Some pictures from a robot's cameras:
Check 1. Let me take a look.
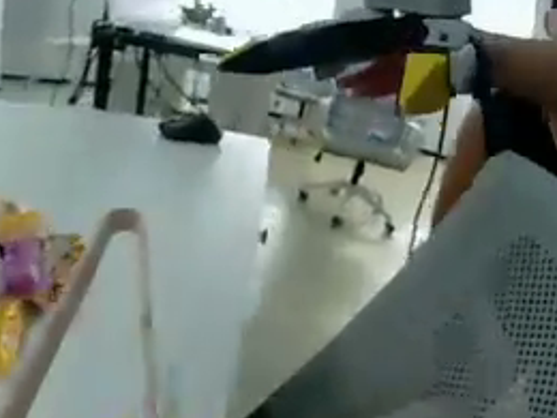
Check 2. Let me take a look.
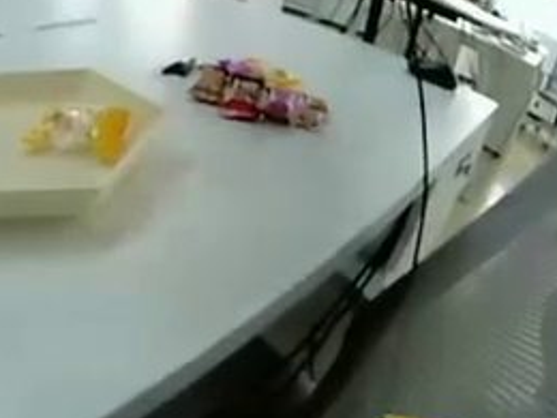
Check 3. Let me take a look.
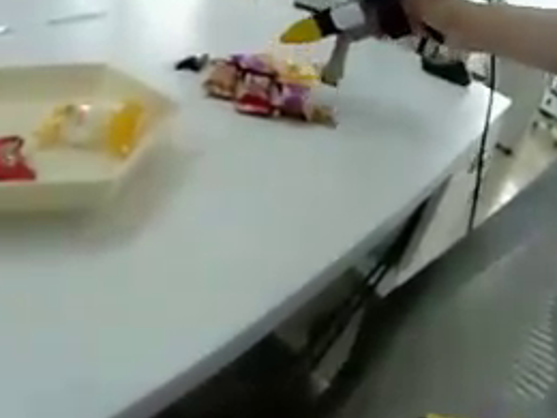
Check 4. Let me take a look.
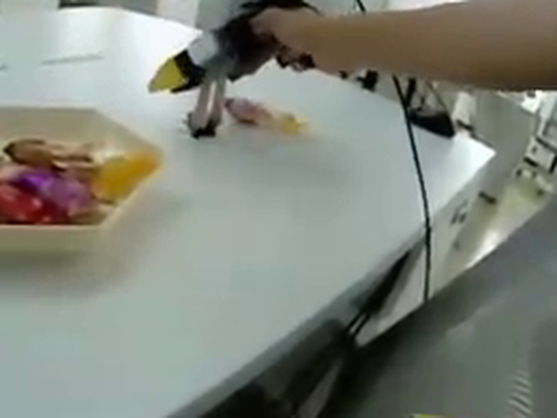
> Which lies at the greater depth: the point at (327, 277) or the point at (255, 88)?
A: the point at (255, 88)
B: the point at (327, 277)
A: the point at (255, 88)
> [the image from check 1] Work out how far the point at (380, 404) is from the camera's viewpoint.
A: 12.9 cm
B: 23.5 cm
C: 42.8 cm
B: 23.5 cm
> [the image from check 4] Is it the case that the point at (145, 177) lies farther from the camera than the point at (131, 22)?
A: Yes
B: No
B: No
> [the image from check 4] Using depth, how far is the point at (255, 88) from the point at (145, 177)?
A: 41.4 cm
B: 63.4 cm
A: 41.4 cm
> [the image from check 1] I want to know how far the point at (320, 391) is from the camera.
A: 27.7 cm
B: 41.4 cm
A: 27.7 cm
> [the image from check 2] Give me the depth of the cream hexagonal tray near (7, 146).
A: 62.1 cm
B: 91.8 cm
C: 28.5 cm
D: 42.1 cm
C: 28.5 cm
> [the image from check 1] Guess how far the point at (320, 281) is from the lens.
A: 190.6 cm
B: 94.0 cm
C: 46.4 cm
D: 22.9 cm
A: 190.6 cm
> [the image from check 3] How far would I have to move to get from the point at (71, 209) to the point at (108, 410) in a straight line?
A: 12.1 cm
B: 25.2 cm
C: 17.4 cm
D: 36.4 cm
A: 12.1 cm
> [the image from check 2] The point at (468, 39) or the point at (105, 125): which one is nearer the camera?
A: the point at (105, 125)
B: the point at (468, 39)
A: the point at (105, 125)
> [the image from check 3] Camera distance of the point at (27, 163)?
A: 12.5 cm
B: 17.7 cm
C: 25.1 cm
C: 25.1 cm
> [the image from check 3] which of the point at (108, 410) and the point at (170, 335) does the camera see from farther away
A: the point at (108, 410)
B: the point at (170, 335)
B: the point at (170, 335)
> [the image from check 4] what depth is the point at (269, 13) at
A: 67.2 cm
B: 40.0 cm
B: 40.0 cm
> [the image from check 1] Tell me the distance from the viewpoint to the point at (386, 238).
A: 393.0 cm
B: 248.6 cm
B: 248.6 cm
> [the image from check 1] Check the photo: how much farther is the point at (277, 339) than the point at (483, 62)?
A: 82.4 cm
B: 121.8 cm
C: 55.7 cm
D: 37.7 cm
B: 121.8 cm
